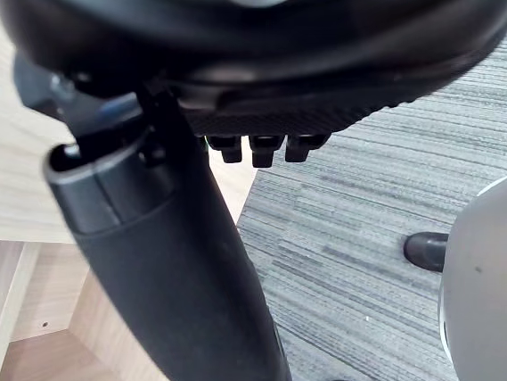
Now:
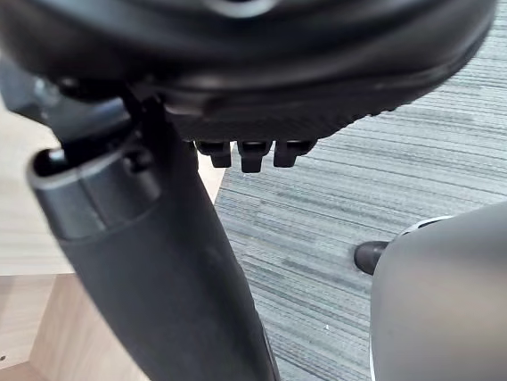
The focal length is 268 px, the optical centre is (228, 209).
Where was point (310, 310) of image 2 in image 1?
[349, 301]
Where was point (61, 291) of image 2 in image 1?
hidden
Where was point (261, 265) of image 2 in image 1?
[299, 251]
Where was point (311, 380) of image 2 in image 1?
[346, 370]
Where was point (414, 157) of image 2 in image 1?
[480, 142]
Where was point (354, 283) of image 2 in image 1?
[401, 275]
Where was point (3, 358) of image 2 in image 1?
[45, 324]
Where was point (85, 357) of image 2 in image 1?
[121, 328]
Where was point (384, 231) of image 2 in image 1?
[439, 221]
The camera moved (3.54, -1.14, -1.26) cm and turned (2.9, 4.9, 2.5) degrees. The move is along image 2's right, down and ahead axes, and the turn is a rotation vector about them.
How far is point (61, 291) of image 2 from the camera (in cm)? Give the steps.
Match in image 1: hidden, so can't triangulate
Depth by eye ≈ 73.8 cm
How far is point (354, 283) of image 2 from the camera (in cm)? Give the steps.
Match in image 1: (401, 275)
Lens distortion: small
Corrected for the turn = (401, 275) rotated by (-2.9, -4.9, -2.5) degrees = (375, 279)
Parallax in x = 375 - 354 = 21 px
Pixels from centre = 375 - 228 = 147 px
Depth = (focal length * move right - pixels from centre * move ahead) / parallax = (268 * 3.54 - 147 * (-1.26)) / 21 = (948.72 - (-185.22)) / 21 = 1133.94 / 21 = 54.0 cm
